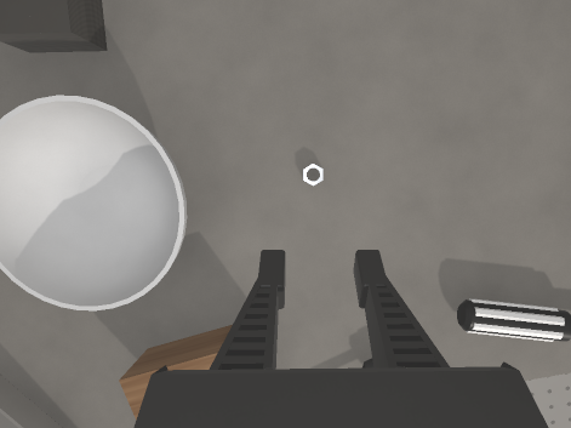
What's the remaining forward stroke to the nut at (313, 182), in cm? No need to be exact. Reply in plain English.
Moving straight along its axis, the tool tip reaches the level of the nut at (313, 182) after 10 centimetres.
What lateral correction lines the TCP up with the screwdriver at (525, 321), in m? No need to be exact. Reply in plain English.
The off-center distance of the screwdriver at (525, 321) from the gripper centerline is 0.14 metres right.
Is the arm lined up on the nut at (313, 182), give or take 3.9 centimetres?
yep
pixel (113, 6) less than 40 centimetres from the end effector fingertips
yep
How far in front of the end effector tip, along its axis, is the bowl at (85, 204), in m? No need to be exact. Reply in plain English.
Along the tool axis, the bowl at (85, 204) sits beyond the tool tip by 0.10 metres.
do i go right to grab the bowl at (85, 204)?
nope
